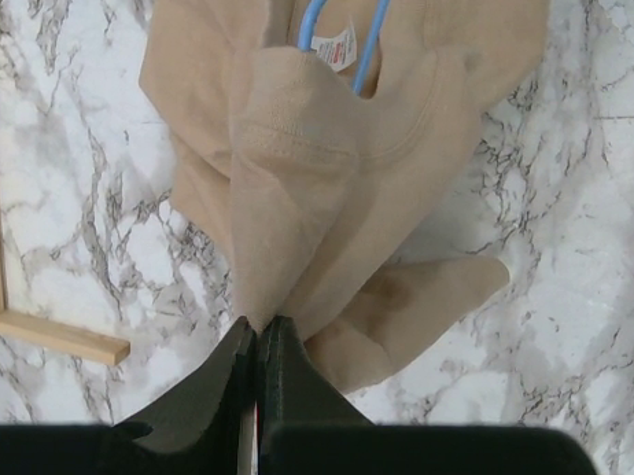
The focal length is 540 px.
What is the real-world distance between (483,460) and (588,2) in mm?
349

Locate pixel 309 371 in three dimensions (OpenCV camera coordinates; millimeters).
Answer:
(-1, 25, 101)

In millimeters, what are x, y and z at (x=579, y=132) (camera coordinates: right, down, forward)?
(157, -63, 332)

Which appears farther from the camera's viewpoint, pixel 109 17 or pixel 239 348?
pixel 109 17

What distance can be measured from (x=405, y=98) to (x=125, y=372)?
0.350m

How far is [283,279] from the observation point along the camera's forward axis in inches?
5.69

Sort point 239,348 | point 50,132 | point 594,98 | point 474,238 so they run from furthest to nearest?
1. point 50,132
2. point 474,238
3. point 594,98
4. point 239,348

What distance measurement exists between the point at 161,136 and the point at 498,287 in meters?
0.261

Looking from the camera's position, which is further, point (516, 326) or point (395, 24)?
point (516, 326)

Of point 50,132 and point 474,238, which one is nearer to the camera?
point 474,238

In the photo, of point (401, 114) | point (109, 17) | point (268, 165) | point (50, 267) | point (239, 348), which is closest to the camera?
point (239, 348)

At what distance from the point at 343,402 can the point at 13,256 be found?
1.533 ft

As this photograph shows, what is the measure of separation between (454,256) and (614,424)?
6.31 inches

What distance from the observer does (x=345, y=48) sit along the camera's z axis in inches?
10.50

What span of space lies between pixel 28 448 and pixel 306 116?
0.127 m

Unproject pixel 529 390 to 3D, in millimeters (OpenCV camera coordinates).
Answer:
(149, 108, 379)

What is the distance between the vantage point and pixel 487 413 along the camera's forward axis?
0.390 metres

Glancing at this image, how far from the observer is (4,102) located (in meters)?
0.426

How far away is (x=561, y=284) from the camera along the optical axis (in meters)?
0.356

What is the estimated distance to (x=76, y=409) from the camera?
0.491 m

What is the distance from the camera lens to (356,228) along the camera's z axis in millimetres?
179

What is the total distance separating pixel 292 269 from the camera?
0.146m

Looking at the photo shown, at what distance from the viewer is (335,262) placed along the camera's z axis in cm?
16.7
